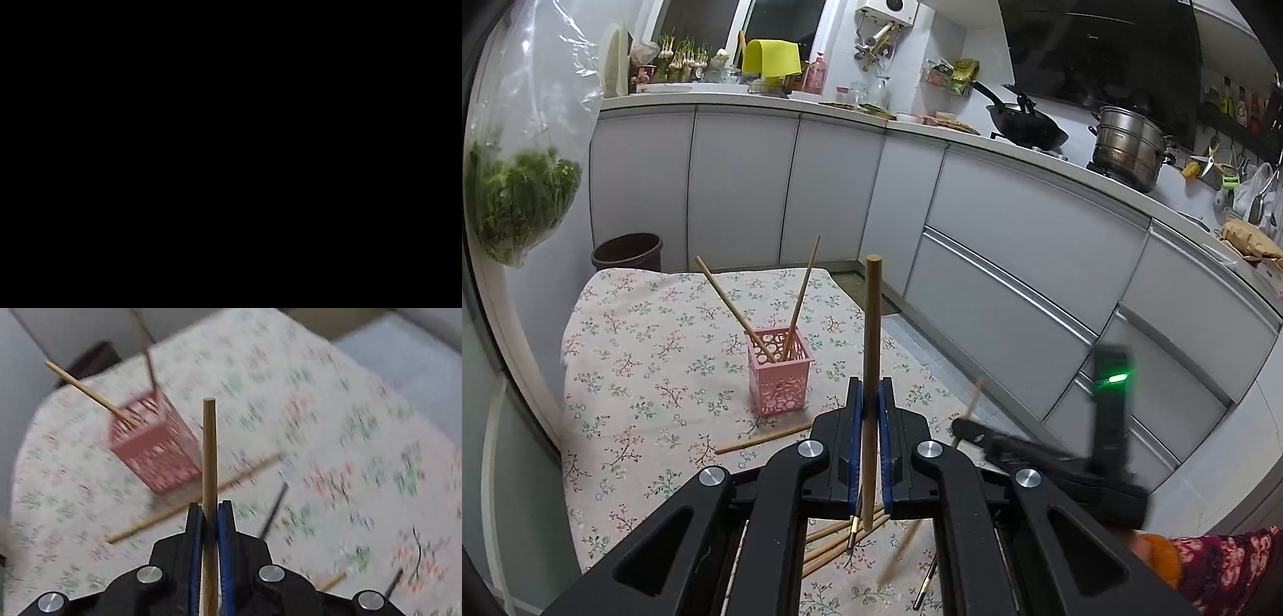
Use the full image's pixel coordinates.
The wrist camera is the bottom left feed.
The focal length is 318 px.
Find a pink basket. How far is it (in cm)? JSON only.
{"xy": [154, 451], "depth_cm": 33.1}
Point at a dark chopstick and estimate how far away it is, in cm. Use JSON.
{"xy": [272, 513], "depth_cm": 29.1}
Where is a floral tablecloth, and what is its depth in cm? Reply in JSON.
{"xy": [370, 456], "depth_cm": 27.7}
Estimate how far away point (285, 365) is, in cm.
43.6
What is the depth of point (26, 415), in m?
0.86
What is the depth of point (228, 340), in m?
0.56
